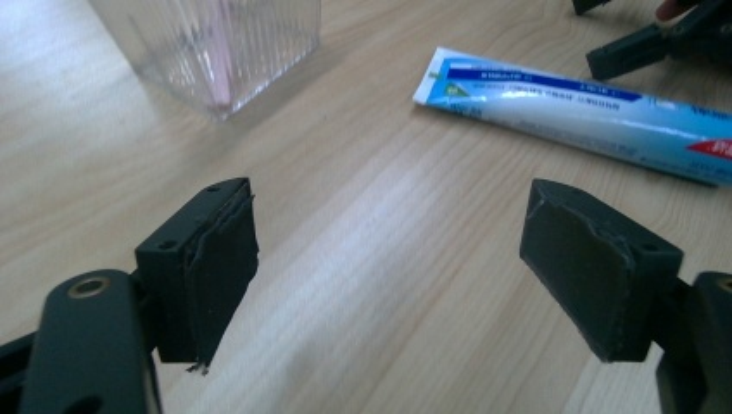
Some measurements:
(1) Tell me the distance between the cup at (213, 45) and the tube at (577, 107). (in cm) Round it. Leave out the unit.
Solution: 20
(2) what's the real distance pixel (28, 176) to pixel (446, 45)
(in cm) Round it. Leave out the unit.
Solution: 27
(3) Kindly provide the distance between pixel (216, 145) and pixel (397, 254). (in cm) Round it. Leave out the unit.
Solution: 12
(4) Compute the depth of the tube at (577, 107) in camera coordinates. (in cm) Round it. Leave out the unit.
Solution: 21
